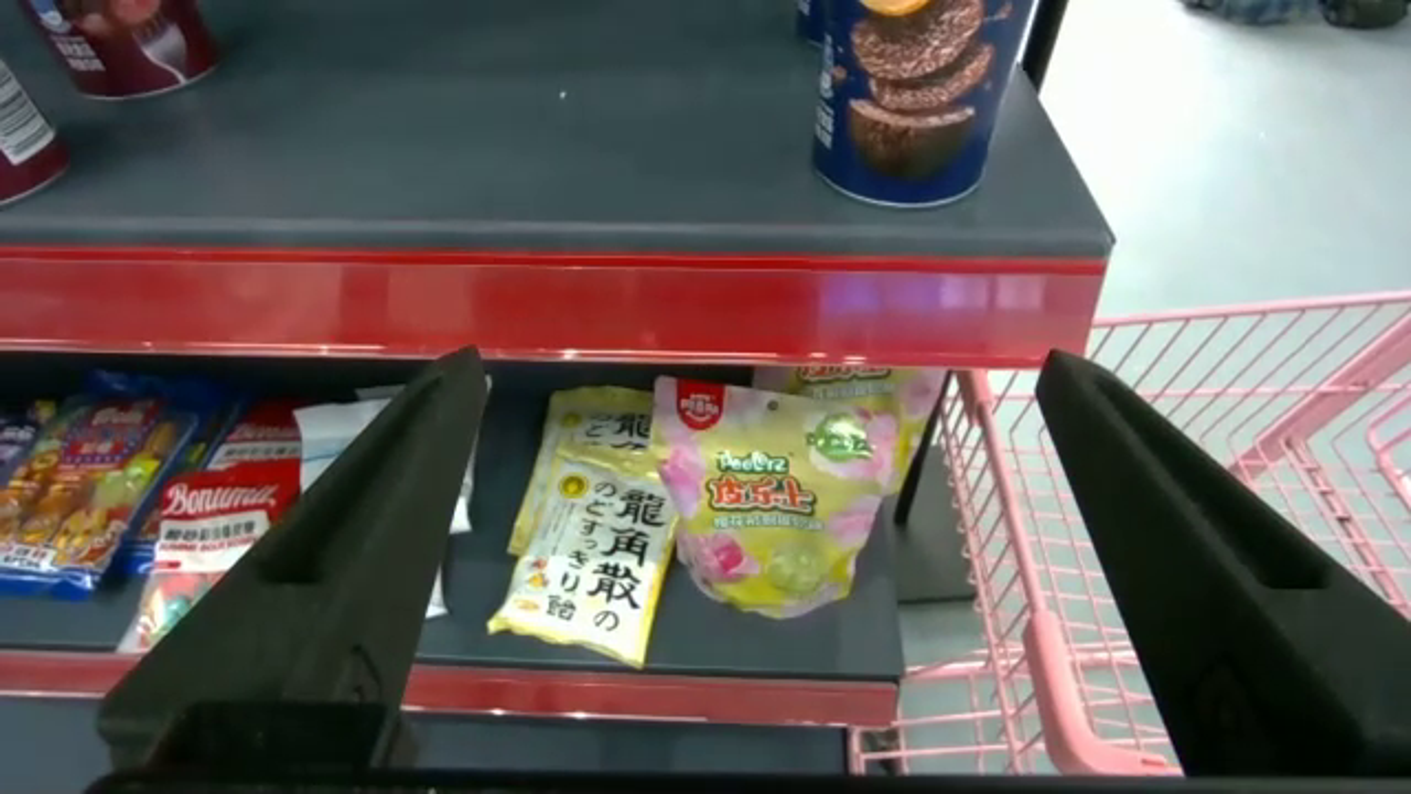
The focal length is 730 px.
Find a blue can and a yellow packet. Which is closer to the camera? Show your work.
Blue can: pixel (918, 54), depth: about 21.8 cm
Yellow packet: pixel (589, 572), depth: about 59.7 cm
Depths: 21.8 < 59.7
Closer: blue can
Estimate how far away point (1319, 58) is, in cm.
236.0
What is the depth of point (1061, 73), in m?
2.33
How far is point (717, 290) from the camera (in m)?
0.25
